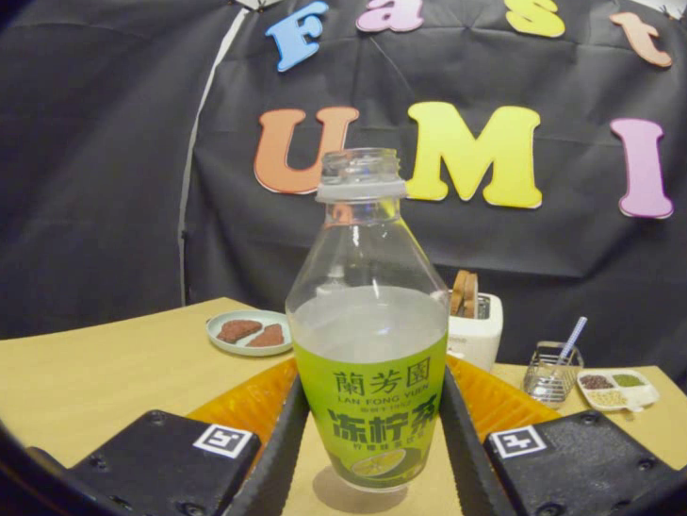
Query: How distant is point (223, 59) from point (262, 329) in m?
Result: Around 1.157 meters.
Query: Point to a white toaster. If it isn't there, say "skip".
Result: (476, 335)
